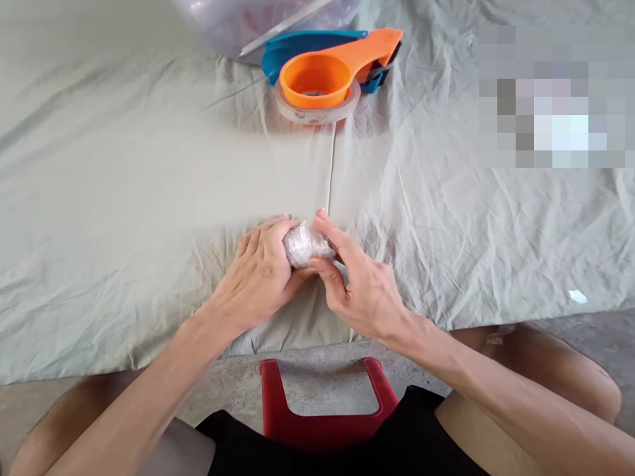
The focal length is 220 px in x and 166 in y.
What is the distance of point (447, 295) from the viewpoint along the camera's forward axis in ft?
0.938

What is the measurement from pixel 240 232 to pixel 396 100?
1.013ft

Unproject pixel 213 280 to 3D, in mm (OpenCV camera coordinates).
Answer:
(-124, 67, 248)

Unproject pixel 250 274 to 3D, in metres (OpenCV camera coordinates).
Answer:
(-0.068, 0.048, 0.217)

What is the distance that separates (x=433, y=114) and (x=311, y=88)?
0.549ft

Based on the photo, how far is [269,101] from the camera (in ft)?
0.974

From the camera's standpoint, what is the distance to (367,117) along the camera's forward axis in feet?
1.022

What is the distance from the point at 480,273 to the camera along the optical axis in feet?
0.969

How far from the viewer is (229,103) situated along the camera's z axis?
0.955ft

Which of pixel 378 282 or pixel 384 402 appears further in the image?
pixel 384 402

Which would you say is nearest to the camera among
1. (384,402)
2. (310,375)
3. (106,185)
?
(106,185)

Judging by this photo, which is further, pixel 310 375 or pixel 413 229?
pixel 310 375

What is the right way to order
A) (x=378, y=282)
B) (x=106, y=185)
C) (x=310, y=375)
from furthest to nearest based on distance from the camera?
(x=310, y=375), (x=106, y=185), (x=378, y=282)

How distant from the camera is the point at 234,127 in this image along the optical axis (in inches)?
11.28

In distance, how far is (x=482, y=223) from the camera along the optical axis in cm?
30.6

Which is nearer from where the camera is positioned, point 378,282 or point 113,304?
point 378,282

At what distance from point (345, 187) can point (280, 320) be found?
22.7 cm

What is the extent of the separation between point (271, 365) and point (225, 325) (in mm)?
633

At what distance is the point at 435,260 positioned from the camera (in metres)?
0.290

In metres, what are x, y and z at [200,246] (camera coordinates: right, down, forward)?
(-0.142, 0.014, 0.253)

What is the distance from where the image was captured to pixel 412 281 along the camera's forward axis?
11.14 inches

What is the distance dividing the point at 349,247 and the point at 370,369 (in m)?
0.687

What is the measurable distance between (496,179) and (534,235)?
0.104m
